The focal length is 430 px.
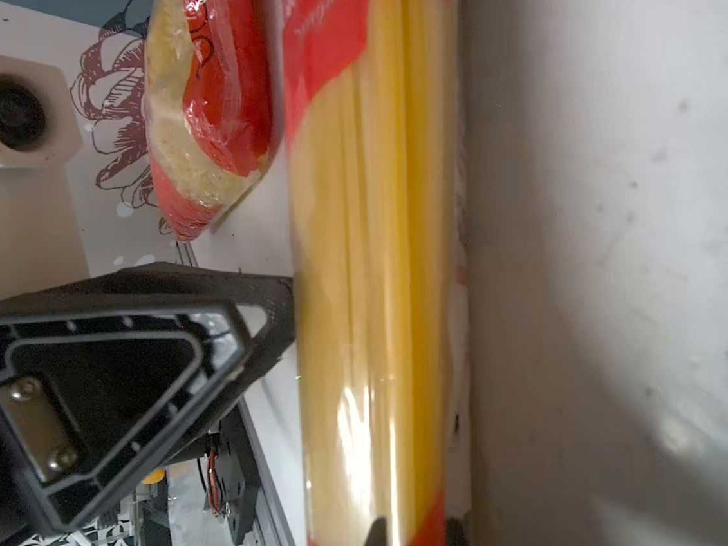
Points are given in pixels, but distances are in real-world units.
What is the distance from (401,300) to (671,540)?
6.1cm

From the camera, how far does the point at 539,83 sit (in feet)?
0.293

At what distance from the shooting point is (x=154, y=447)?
13.0 centimetres

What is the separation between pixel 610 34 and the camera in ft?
0.243

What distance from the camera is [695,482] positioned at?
0.064 meters

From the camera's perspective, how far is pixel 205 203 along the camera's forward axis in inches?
12.65

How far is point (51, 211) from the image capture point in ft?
0.578

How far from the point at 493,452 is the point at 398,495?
44 millimetres

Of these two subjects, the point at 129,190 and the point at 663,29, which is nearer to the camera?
the point at 663,29

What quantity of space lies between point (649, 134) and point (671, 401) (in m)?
0.042

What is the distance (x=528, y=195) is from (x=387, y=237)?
37 millimetres

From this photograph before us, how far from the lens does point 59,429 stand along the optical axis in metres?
0.139

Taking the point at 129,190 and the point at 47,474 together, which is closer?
the point at 47,474

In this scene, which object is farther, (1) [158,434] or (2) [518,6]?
(1) [158,434]

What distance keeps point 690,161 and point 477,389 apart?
0.228 feet

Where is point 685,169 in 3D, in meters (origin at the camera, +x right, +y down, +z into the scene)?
(0.051, -0.015, 0.063)

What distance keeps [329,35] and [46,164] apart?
12.5 cm

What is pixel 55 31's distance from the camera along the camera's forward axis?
0.493m

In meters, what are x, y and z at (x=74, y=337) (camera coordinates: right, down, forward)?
(-0.078, 0.017, 0.130)

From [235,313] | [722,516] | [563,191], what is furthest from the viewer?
[235,313]

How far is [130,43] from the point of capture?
0.520 metres

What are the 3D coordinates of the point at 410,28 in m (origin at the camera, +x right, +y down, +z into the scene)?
(0.009, -0.041, 0.080)

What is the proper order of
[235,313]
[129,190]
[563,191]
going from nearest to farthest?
[563,191]
[235,313]
[129,190]
